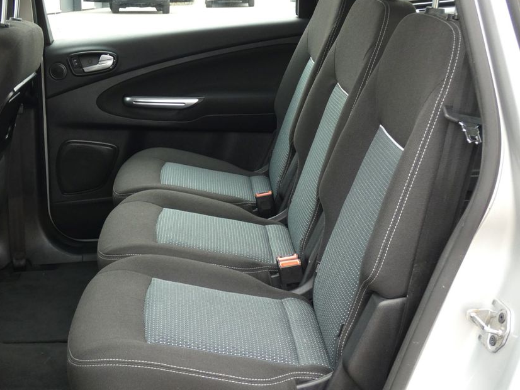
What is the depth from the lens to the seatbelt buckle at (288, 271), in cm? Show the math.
Edges: (287, 255), (293, 287)
Actual span across the line of sight ≈ 7.4 cm
Span in the image = sqrt((293 - 287)^2 + (287 - 255)^2) = 33 px
Focal length ≈ 800 px
Distance from the camera = focal length * actual span / span in the image = 800 * 7.4 / 33 = 179.4 cm
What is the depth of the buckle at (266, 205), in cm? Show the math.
Edges: (269, 190), (269, 217)
Actual span across the line of sight ≈ 7.5 cm
Span in the image = 217 - 190 = 27 px
Distance from the camera = focal length * actual span / span in the image = 800 * 7.5 / 27 = 222.2 cm
